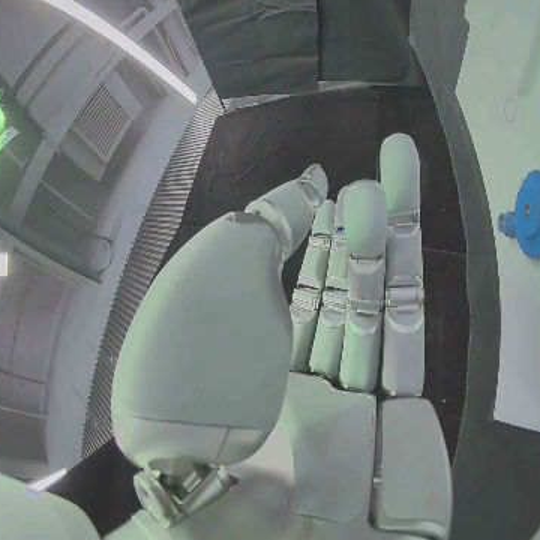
[request] Pixel [311, 95] closer than pixel [168, 179]?
[reply] yes
[request] How much larger is the depth of pixel [134, 72] than that of pixel [276, 144], in centimeters?
[reply] ~30.3 cm
[request] How far into the scene is pixel [398, 74], counting from the camera, in centimeters?
[reply] ~76.4 cm
[request] Depth estimate for pixel [110, 314], please. Answer in centimeters.
[reply] ~127.9 cm
[request] What distance is pixel [104, 101] from the camera at, in centimeters?
[reply] ~113.8 cm
[request] How far is pixel [104, 101] located from pixel [110, 314], in centimeters?
[reply] ~142.4 cm
